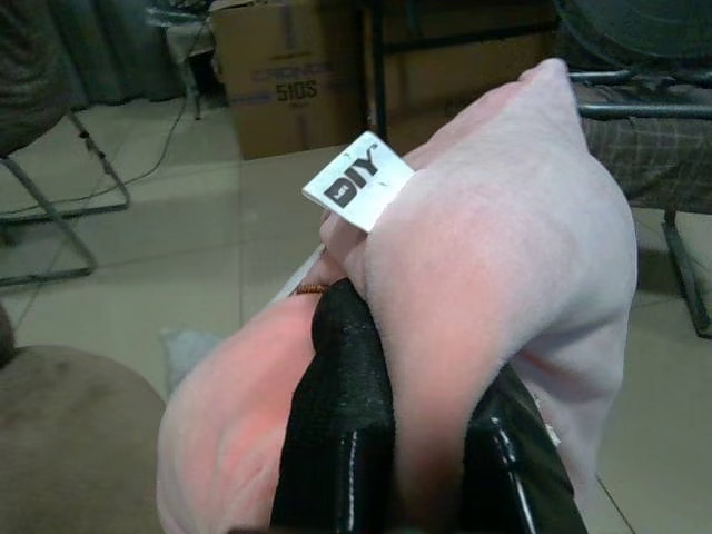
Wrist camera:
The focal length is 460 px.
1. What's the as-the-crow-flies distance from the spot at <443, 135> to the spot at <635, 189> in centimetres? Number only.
74.6
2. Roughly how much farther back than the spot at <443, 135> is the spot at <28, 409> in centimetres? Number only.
28.0
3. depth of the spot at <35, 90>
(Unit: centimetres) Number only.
108.4
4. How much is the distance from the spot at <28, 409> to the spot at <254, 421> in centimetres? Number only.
45.3
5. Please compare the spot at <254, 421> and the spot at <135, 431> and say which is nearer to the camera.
spot at <254, 421>
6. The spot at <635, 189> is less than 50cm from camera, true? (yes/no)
No
